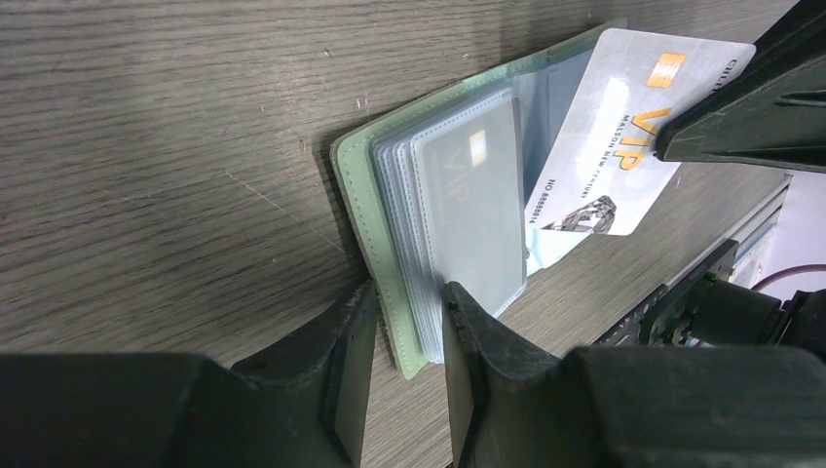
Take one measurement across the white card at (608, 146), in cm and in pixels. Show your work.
Real size ≈ 8.2 cm
Edge pixels: (553, 229), (682, 37)
Size in the image = √((682 - 553)² + (229 - 37)²) = 231 px
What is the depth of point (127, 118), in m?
0.092
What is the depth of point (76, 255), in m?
0.094
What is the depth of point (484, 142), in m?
0.146
